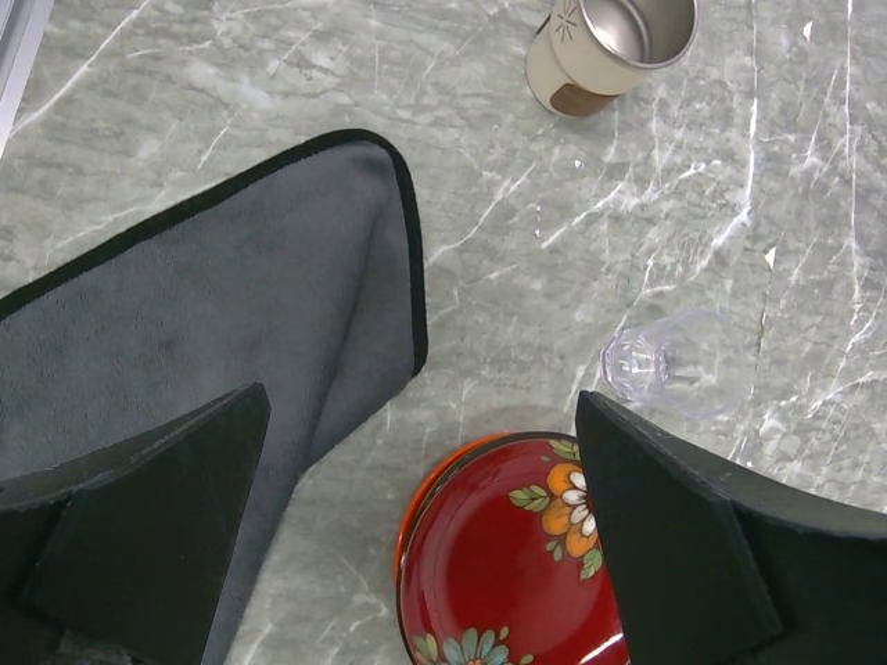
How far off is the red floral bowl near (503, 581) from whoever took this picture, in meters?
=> About 0.310 meters.
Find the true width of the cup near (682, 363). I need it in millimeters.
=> About 73 millimeters.
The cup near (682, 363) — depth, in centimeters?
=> About 39.4 centimeters.
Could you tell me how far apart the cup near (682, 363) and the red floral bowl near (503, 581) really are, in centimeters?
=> About 20.3 centimeters.
